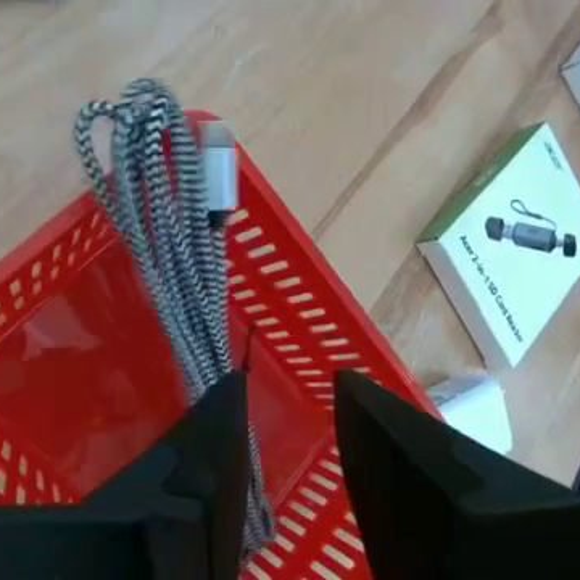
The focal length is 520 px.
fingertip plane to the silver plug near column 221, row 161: 4.4 centimeters
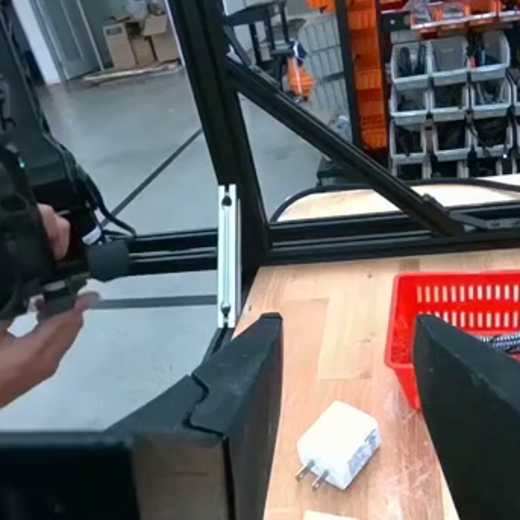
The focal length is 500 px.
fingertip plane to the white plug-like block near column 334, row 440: 16.5 centimeters
